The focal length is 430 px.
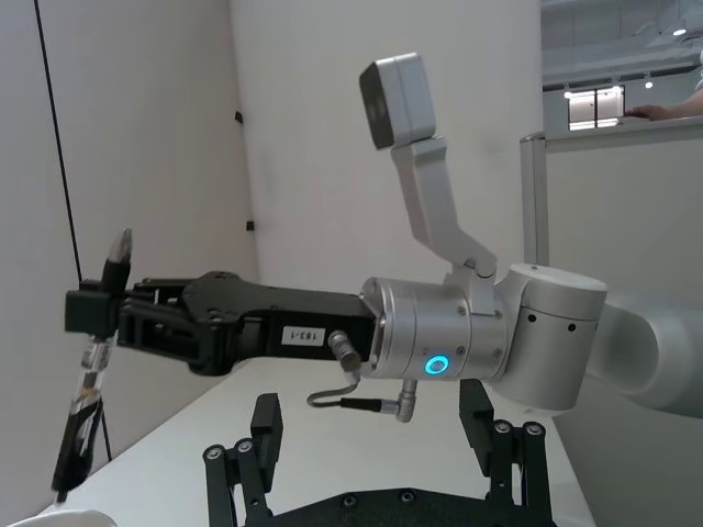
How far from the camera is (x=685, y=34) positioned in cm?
284.0

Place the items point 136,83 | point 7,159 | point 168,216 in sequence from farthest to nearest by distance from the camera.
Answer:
point 168,216 > point 136,83 > point 7,159

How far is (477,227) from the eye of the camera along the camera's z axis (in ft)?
2.54

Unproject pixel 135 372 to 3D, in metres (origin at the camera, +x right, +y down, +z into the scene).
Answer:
(-0.279, 0.148, 0.550)

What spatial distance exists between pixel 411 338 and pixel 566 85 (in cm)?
342.6

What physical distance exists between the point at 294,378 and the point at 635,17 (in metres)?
3.45

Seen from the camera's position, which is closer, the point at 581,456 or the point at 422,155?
the point at 422,155

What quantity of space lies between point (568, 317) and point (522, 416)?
373mm

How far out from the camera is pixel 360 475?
45.3cm

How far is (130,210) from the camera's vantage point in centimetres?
54.9

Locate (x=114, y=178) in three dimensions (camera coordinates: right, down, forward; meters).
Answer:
(-0.292, -0.096, 0.525)

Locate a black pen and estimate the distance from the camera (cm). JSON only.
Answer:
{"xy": [91, 384], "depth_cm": 21.3}

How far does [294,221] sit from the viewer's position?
85.2 cm

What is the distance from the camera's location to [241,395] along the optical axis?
2.240 ft

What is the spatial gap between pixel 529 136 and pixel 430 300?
0.58m

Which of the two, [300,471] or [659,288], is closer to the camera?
[300,471]

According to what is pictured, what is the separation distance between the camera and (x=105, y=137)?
0.51 m

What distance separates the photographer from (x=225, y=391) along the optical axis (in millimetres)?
698
